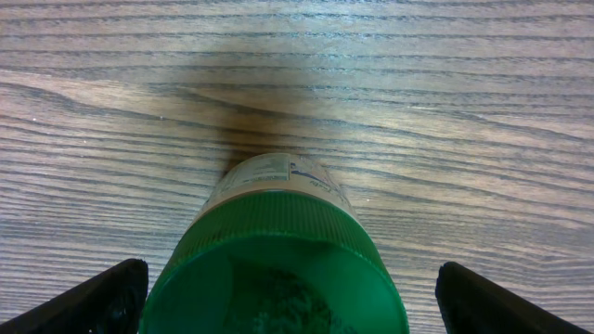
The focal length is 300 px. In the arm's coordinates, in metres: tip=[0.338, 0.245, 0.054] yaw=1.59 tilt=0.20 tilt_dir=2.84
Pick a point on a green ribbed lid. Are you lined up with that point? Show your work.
Green ribbed lid: at (275, 269)
Spot straight below the gripper: (287, 207)
Gap right in the image ≈ -0.006 m
Gap up in the image ≈ 0.017 m (measured in the arm's xy plane; from this camera angle, the point appears below the landing spot)
Image right, in the arm's axes = (cos(yaw), sin(yaw)) = (cos(1.59), sin(1.59)) = (-0.019, 1.000)
Image up, in the arm's axes = (-sin(yaw), cos(yaw)) = (-1.000, -0.019)
Move = gap right × image right + gap up × image up = -0.006 × (-0.019, 1.000) + 0.017 × (-1.000, -0.019) = (-0.017, -0.006) m
Goal = tip + move = (0.338, 0.245) + (-0.017, -0.006) = (0.321, 0.239) m
Distance to move = √((-0.017)² + (-0.006)²) = 0.018 m
Lined up (within 0.02 m)? 0.018 < 0.02, so yes
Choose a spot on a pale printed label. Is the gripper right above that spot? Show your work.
Pale printed label: at (273, 172)
Spot straight below the gripper: (287, 207)
Gap right in the image ≈ -0.006 m
Gap up in the image ≈ 0.028 m
Image right, in the arm's axes = (cos(yaw), sin(yaw)) = (cos(1.59), sin(1.59)) = (-0.019, 1.000)
Image up, in the arm's axes = (-sin(yaw), cos(yaw)) = (-1.000, -0.019)
Move = gap right × image right + gap up × image up = -0.006 × (-0.019, 1.000) + 0.028 × (-1.000, -0.019) = (-0.028, -0.007) m
Goal = tip + move = (0.338, 0.245) + (-0.028, -0.007) = (0.310, 0.238) m
Distance to move = √((-0.028)² + (-0.007)²) = 0.029 m
Lined up (within 0.02 m)? 0.029 ≥ 0.02, so no
